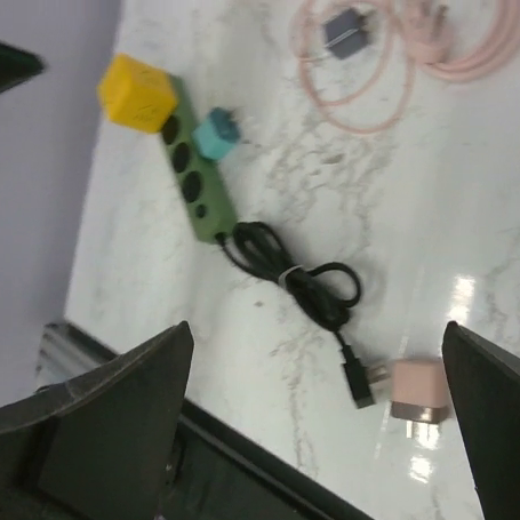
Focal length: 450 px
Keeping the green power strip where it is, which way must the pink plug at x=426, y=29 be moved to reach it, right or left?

left

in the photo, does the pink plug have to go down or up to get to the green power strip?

down

